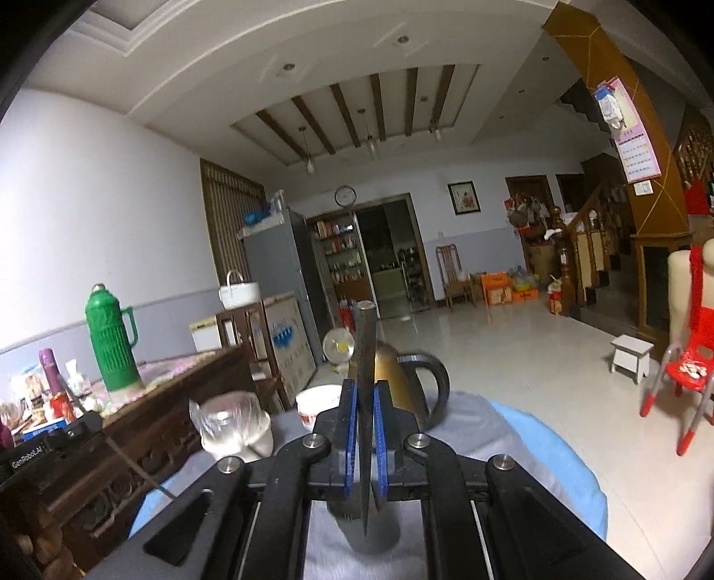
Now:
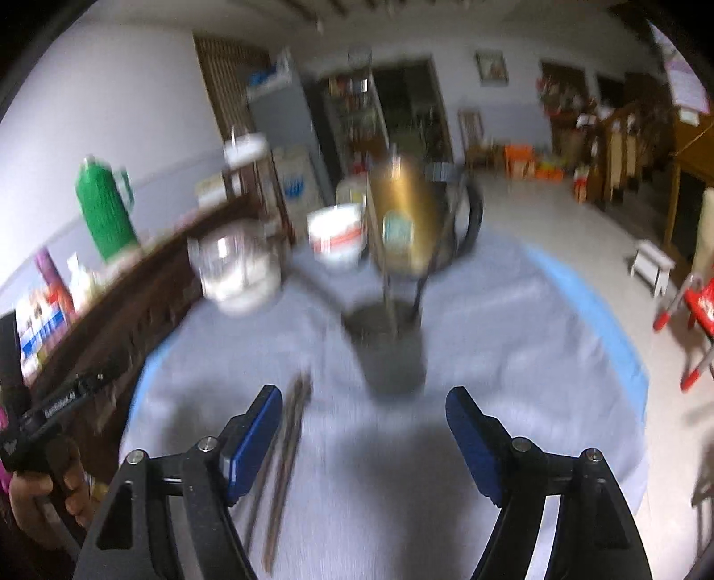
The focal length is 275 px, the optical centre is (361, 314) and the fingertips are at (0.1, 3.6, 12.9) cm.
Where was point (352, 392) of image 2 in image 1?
[338, 549]
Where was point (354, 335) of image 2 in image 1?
[337, 516]
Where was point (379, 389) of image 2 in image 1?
[360, 549]
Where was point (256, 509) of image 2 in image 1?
out of view
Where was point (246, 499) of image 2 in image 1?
out of view
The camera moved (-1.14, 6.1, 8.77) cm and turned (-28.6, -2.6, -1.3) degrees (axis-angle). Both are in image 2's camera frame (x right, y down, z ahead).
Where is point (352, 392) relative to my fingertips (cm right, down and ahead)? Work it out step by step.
Same point in image 1: (338, 549)
Lens distortion: too large to triangulate
Depth ≈ 32.8 cm
Right of the camera ≈ -1.1 cm
Down from the camera ≈ 9.5 cm
Offset = (right, down, depth) - fingertips = (-1.1, 9.5, 32.8) - (0.1, 3.6, 12.9) = (-1.2, 5.9, 19.9) cm
Is that point where the fingertips would close? no
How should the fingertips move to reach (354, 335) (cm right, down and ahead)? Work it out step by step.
Same point in image 1: (337, 516)
Lens distortion: too large to triangulate
Depth ≈ 26.3 cm
Right of the camera = (x - centre x) * depth / focal length = (354 - 361) * 26.3 / 275 = -0.7 cm
Down from the camera = (y - centre y) * depth / focal length = (335 - 314) * 26.3 / 275 = 2.0 cm
Offset = (right, down, depth) - fingertips = (-0.7, 2.0, 26.3) - (0.1, 3.6, 12.9) = (-0.8, -1.6, 13.4) cm
Is that point where the fingertips would close? no
